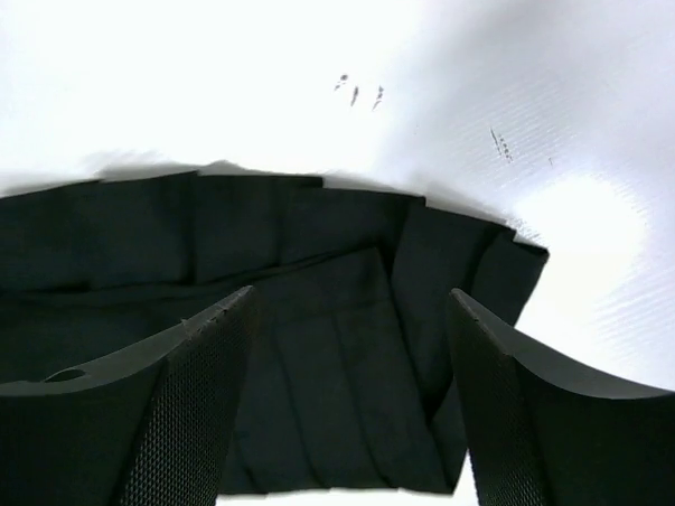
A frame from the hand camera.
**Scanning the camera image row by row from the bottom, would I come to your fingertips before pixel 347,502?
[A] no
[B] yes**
A

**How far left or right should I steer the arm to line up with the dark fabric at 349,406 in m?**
left 0.006 m

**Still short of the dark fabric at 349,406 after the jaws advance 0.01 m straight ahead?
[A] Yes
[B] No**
A

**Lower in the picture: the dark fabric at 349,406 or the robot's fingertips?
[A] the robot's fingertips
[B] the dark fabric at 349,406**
B

